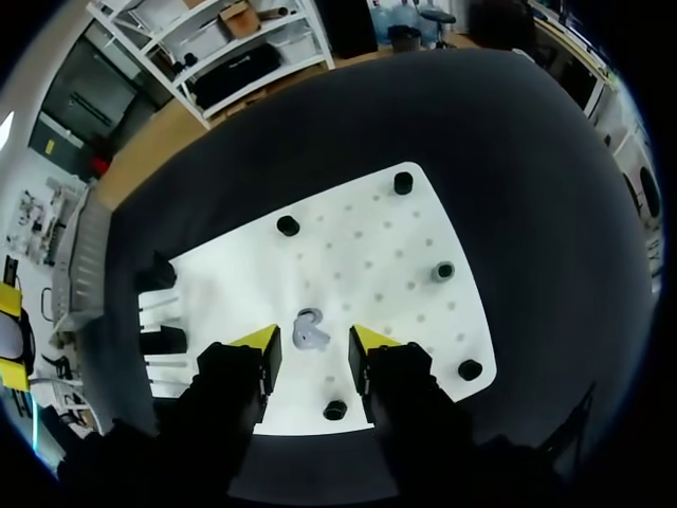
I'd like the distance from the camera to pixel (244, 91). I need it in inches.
53.6 inches

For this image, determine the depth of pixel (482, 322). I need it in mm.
103 millimeters

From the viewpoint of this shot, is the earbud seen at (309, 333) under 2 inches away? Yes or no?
No

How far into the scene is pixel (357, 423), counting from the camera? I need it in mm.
104 millimeters

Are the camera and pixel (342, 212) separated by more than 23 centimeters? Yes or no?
No

